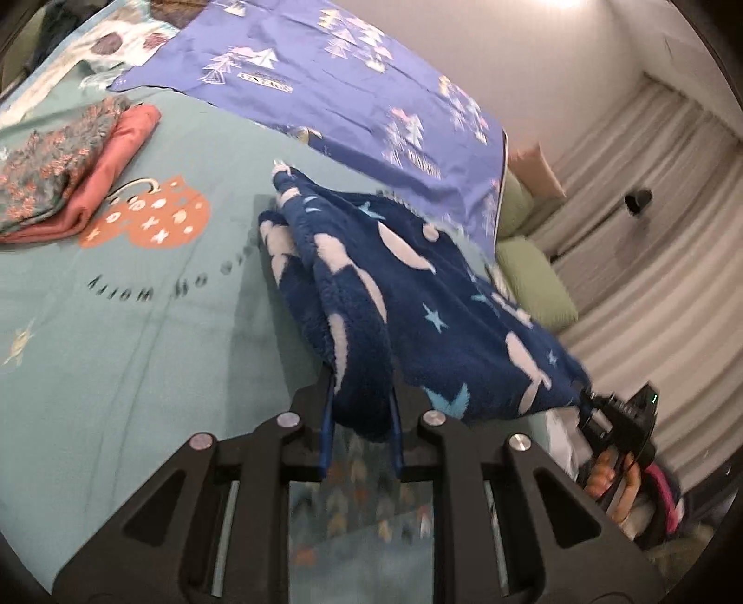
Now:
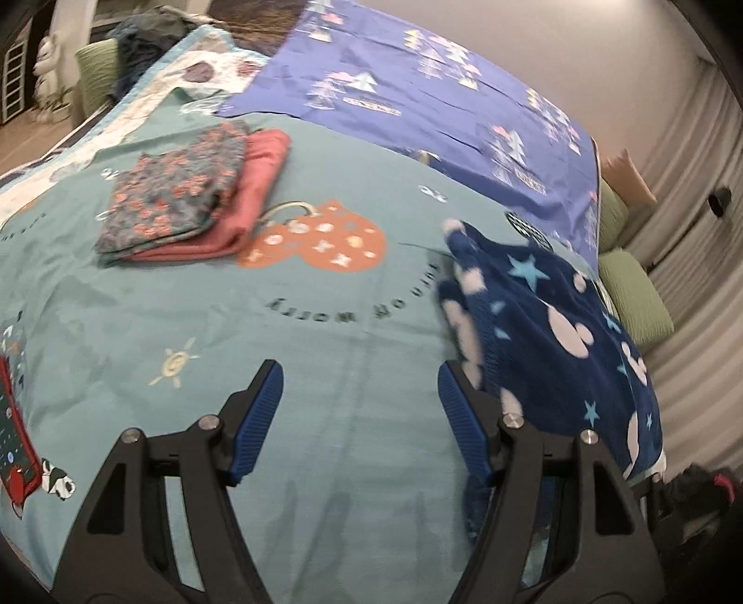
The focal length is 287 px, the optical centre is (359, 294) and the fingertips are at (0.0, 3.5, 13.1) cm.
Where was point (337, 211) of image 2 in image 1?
[176, 186]
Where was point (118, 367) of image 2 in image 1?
out of view
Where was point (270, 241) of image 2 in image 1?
[109, 219]
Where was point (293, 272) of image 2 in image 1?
[116, 250]
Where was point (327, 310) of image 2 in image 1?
[132, 288]
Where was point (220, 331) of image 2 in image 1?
[50, 311]
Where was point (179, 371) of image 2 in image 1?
[21, 351]
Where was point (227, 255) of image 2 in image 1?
[74, 234]
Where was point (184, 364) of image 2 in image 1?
[25, 344]
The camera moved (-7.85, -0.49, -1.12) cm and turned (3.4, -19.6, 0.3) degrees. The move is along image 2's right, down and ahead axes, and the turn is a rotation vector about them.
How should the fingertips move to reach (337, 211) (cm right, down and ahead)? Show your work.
Same point in image 1: (176, 186)
Lens distortion: too large to triangulate
Estimated depth ≈ 32.1 cm
Right of the camera ≈ -2.6 cm
Down from the camera ≈ -9.6 cm
Offset = (right, down, depth) − fingertips = (-2.6, -9.6, 32.1) − (0.0, 3.5, 13.1) = (-2.6, -13.1, 19.0) cm
Between the fingers? no
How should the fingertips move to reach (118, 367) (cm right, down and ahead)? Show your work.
Same point in image 1: out of view, so can't triangulate
Estimated depth ≈ 17.4 cm
Right of the camera ≈ -20.7 cm
Down from the camera ≈ 6.3 cm
Offset = (right, down, depth) − fingertips = (-20.7, 6.3, 17.4) − (0.0, 3.5, 13.1) = (-20.7, 2.8, 4.3) cm
Between the fingers? no
